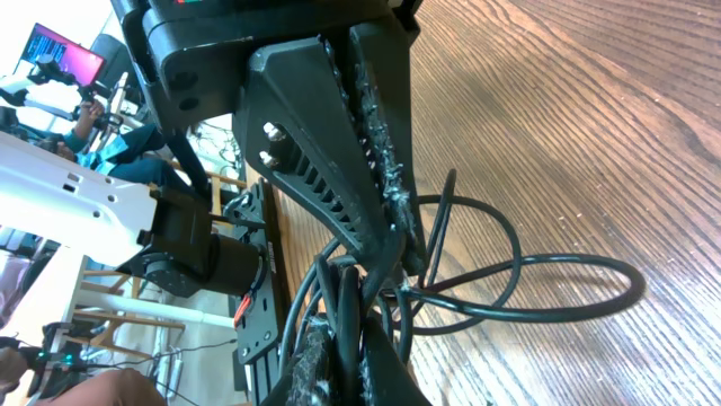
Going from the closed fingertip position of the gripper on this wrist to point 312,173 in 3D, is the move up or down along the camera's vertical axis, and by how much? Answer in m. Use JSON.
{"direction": "up", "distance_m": 0.045}

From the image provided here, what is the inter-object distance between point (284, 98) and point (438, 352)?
237 millimetres

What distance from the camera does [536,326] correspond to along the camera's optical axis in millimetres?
233

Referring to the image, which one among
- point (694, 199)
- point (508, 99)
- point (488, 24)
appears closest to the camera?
point (694, 199)

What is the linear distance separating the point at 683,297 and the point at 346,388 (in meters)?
0.212

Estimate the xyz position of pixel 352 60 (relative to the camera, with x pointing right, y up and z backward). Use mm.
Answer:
(-2, 43, -110)

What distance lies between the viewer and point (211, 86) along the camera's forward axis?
104 mm

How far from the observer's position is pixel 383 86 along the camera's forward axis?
10.9 cm

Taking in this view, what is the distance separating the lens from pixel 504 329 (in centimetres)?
24.5

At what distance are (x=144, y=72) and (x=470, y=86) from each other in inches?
11.85

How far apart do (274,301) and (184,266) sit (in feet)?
0.322

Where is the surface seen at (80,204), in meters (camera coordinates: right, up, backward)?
(-0.217, -0.002, -0.283)

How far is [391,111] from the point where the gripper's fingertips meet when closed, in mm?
65

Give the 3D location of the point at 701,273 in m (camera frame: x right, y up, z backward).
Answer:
(0.180, -0.038, -0.190)

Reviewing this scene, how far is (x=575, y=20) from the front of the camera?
0.296m

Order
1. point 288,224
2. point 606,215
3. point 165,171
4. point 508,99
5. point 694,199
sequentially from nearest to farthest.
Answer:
point 694,199
point 606,215
point 508,99
point 288,224
point 165,171

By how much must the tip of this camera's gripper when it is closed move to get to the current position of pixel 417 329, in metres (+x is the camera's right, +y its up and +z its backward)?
(0.048, -0.066, -0.192)

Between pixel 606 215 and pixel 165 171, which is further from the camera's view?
pixel 165 171

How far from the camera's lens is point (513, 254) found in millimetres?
260

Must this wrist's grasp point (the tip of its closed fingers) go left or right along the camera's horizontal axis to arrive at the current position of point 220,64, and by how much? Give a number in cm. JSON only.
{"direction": "left", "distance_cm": 3.7}

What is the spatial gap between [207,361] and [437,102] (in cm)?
205.3

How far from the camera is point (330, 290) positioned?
92 millimetres

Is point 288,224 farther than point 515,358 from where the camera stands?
Yes

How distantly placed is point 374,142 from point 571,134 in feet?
0.704

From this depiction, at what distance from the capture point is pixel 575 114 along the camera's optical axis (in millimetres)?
267

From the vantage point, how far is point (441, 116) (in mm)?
358

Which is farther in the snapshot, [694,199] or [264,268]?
[264,268]
